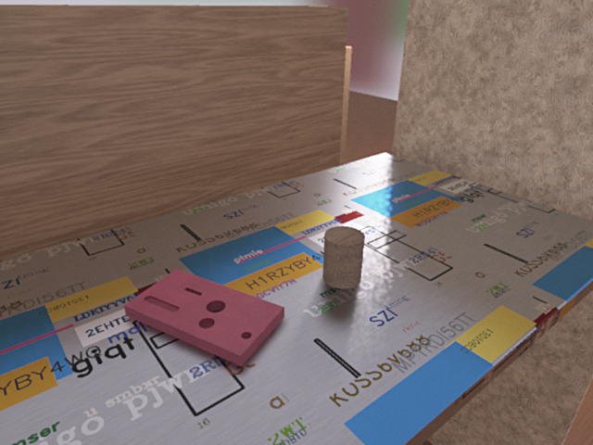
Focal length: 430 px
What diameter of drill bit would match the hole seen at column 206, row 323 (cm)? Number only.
1.8

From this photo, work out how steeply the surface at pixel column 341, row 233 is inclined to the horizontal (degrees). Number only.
0

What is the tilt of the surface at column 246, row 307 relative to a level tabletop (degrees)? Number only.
0

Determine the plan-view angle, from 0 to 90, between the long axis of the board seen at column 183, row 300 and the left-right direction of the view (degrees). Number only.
28

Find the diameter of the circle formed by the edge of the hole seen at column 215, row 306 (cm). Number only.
2.3

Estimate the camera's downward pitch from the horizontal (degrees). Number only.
27

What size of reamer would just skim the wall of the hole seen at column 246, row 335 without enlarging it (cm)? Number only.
1.1

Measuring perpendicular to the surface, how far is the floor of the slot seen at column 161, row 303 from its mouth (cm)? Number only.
0.3

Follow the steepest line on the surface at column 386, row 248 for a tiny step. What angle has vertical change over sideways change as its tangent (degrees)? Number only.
0

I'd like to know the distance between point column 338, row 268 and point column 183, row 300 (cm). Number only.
19.8

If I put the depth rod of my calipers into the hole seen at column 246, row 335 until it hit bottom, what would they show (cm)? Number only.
0.7

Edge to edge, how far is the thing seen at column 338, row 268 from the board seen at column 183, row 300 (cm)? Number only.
8.8

